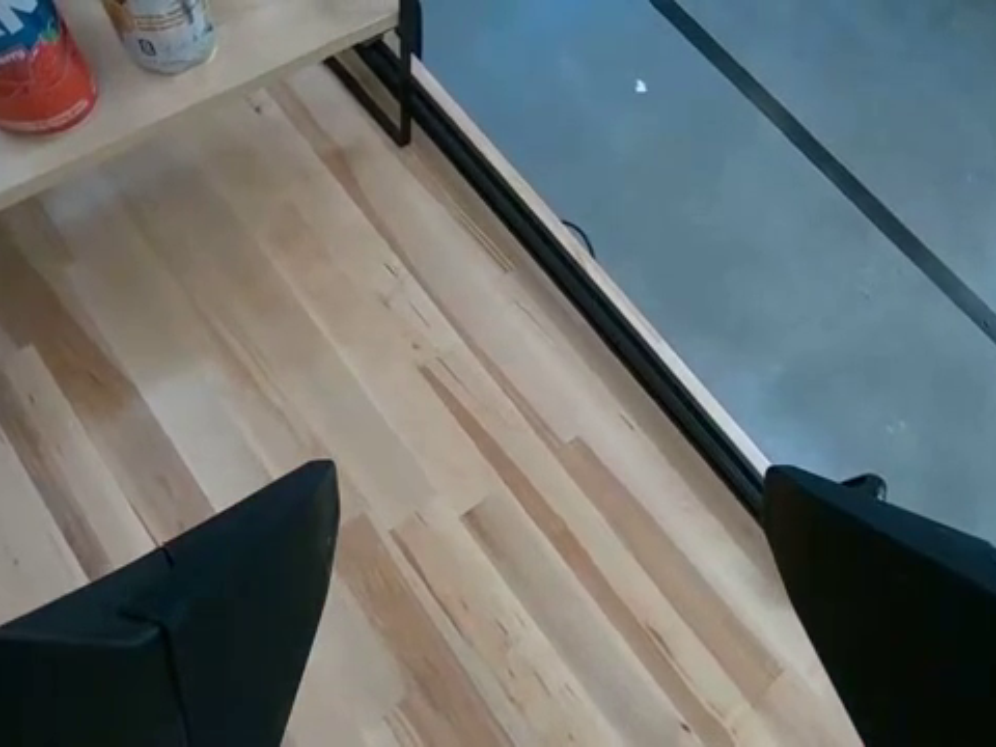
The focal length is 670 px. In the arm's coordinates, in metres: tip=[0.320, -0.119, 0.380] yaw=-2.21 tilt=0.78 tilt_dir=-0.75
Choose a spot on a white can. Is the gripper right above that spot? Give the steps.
White can: pixel (162, 48)
Going straight down, the gripper lands at: (460, 624)
Error right in the image ~ -0.196 m
Error up in the image ~ 0.313 m
Image right, in the arm's axes = (cos(yaw), sin(yaw)) = (cos(-2.21), sin(-2.21)) = (-0.597, -0.803)
Image up, in the arm's axes = (-sin(yaw), cos(yaw)) = (0.803, -0.597)
Move = error right * image right + error up * image up = -0.196 * (-0.597, -0.803) + 0.313 * (0.803, -0.597) = (0.368, -0.029) m
New position = tip + move = (0.320, -0.119) + (0.368, -0.029) = (0.688, -0.148) m
Length of the move = sqrt(0.368**2 + (-0.029)**2) = 0.369 m
Lined up (within 0.02 m)? 0.369 >= 0.02, so no
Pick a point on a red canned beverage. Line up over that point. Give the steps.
Red canned beverage: pixel (5, 50)
Going straight down, the gripper lands at: (460, 624)
Error right in the image ~ -0.244 m
Error up in the image ~ 0.253 m
Image right, in the arm's axes = (cos(yaw), sin(yaw)) = (cos(-2.21), sin(-2.21)) = (-0.597, -0.803)
Image up, in the arm's axes = (-sin(yaw), cos(yaw)) = (0.803, -0.597)
Move = error right * image right + error up * image up = -0.244 * (-0.597, -0.803) + 0.253 * (0.803, -0.597) = (0.349, 0.045) m
New position = tip + move = (0.320, -0.119) + (0.349, 0.045) = (0.669, -0.074) m
Length of the move = sqrt(0.349**2 + 0.045**2) = 0.352 m
Already lined up (within 0.02 m)? 0.352 >= 0.02, so no
